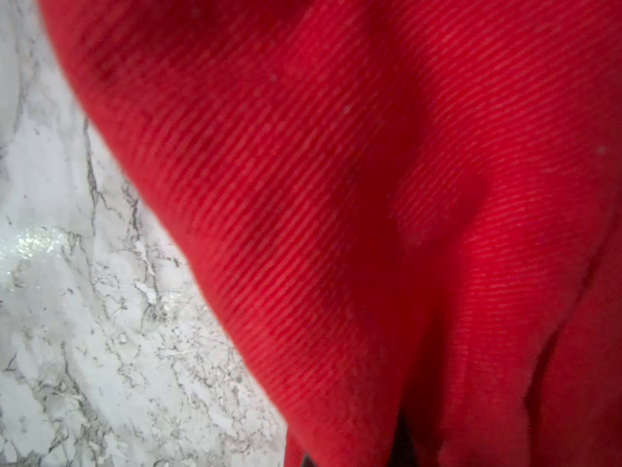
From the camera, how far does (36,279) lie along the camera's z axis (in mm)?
176

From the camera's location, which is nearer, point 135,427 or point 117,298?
point 117,298

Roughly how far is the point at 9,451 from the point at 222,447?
147mm

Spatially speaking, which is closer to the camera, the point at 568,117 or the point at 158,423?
the point at 568,117

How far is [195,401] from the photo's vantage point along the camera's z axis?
0.550 ft

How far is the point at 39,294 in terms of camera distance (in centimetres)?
17.9

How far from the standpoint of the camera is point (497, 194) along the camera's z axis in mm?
58

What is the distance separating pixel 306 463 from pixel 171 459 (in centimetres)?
14.7

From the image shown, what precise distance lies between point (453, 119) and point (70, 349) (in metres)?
0.205

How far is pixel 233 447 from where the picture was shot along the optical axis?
16.8cm

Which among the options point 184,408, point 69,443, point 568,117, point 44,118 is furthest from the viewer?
point 69,443

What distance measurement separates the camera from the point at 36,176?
160 millimetres

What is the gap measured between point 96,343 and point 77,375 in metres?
0.026

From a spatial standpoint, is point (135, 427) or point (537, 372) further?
point (135, 427)

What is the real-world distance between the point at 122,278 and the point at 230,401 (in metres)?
0.071

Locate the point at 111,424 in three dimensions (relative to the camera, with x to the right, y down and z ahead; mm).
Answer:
(-103, 95, 189)

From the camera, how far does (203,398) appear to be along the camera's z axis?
166 millimetres

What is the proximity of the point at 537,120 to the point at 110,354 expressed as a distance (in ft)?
0.643

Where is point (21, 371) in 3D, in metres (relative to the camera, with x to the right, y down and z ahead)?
(-0.152, 0.069, 0.199)

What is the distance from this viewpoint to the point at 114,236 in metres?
0.156

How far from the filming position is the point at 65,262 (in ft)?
0.551

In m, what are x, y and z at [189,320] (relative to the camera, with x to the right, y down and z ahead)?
(-0.052, 0.036, 0.156)

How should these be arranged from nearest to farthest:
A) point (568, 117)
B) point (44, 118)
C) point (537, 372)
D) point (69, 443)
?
1. point (568, 117)
2. point (537, 372)
3. point (44, 118)
4. point (69, 443)
